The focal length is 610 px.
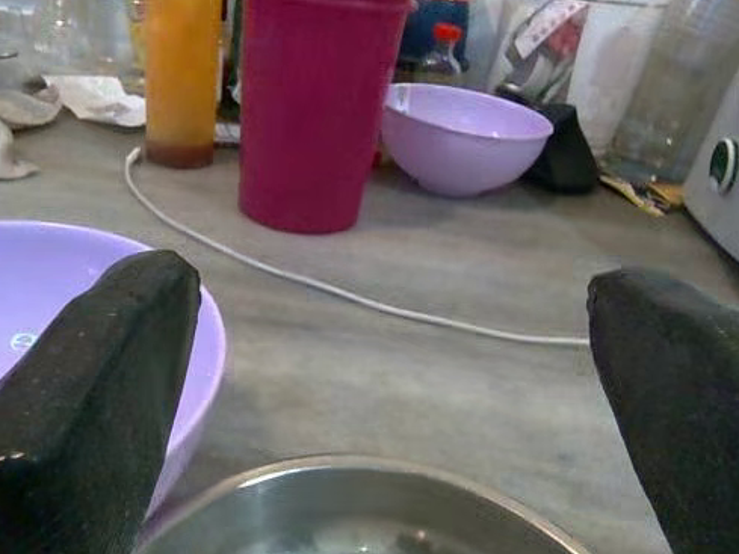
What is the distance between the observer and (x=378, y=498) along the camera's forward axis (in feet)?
0.64

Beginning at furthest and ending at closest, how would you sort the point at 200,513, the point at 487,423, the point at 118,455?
1. the point at 487,423
2. the point at 200,513
3. the point at 118,455

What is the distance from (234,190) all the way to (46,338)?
0.37m

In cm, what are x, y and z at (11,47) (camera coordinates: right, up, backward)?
(-28.3, 18.2, -45.5)

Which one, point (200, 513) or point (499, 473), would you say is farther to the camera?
point (499, 473)

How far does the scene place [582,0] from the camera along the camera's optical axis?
1.710ft

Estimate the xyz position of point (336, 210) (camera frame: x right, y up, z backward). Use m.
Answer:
(-0.021, 0.043, -0.385)

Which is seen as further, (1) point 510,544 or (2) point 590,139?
(2) point 590,139

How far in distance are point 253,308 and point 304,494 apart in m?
0.13

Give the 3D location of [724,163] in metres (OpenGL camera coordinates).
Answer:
(0.251, 0.081, -0.443)

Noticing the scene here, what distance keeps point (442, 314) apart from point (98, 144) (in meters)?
0.30

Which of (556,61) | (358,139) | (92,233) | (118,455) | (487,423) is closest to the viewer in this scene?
(118,455)

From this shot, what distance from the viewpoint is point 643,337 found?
3.42 inches

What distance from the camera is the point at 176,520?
6.75 inches

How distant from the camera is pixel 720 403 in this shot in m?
0.07

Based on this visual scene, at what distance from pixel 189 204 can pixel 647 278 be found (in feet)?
1.12

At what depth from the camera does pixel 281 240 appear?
373mm

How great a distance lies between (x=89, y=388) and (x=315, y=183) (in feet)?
1.04

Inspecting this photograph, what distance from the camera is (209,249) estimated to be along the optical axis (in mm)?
347

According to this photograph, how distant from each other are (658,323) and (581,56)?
1.701 feet

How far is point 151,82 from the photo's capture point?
1.354ft

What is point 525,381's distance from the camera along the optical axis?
11.53 inches
